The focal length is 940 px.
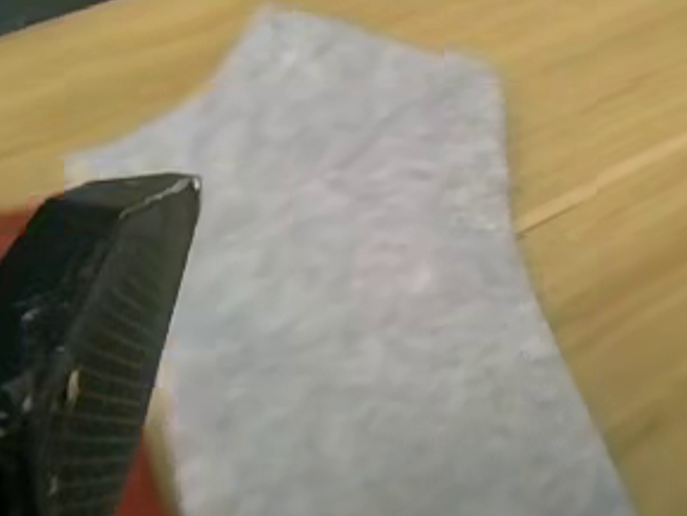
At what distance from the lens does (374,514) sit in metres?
0.17

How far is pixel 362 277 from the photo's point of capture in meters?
0.20

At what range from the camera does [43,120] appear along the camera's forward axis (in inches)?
8.97

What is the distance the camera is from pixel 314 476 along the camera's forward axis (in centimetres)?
17.7

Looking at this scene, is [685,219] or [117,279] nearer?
[117,279]

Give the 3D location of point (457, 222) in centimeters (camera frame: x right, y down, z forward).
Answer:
(2.6, -0.8, 20.8)

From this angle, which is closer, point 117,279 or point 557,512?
point 117,279

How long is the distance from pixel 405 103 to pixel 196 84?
2.05 inches

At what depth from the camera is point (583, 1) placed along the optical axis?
0.26 m

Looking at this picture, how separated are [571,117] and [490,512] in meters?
0.11

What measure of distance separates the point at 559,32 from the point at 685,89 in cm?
3.8

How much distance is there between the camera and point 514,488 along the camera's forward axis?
178 millimetres

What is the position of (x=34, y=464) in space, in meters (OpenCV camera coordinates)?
(-0.021, 0.014, 0.066)

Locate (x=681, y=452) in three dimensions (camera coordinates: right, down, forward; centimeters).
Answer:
(7.0, 4.0, 19.0)

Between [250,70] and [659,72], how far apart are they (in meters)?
0.11

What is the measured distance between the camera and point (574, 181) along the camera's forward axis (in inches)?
8.81

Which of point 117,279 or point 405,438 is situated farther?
point 405,438

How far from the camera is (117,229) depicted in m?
0.08

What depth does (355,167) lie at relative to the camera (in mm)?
217

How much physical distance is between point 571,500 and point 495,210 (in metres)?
0.07

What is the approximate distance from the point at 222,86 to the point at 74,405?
0.16 metres
